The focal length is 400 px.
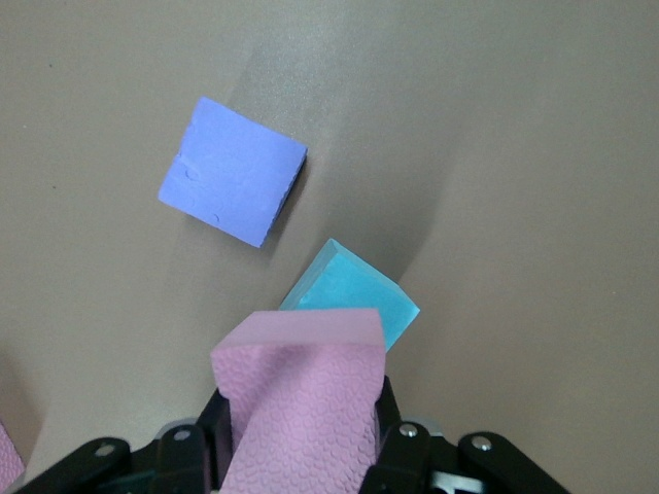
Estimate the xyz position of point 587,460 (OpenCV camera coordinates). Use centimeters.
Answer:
(20.4, 16.9, 31.5)

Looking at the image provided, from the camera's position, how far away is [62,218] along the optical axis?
0.851ft

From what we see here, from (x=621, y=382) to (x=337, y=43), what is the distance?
0.325 meters

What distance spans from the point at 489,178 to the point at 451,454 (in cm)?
20.6

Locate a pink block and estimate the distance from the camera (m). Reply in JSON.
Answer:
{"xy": [302, 396], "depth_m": 0.136}

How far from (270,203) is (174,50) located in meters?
0.125

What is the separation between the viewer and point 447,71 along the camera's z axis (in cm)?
25.8

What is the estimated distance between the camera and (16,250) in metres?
0.261

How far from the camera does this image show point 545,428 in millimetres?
308

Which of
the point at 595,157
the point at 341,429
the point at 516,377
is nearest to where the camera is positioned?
the point at 341,429

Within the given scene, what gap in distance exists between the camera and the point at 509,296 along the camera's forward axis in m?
0.287

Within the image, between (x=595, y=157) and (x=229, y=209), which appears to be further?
(x=595, y=157)

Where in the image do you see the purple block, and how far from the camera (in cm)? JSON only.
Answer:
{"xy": [232, 171], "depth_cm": 20.5}

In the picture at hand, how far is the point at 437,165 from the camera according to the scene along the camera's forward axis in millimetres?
268

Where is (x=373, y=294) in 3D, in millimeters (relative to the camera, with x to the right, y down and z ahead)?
(23, 26, 222)

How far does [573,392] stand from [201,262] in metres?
0.294

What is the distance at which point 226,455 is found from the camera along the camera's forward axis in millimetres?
132

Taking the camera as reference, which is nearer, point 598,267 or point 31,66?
point 31,66

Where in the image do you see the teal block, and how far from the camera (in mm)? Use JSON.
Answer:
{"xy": [350, 300], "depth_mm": 222}

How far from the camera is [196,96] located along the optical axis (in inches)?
9.91
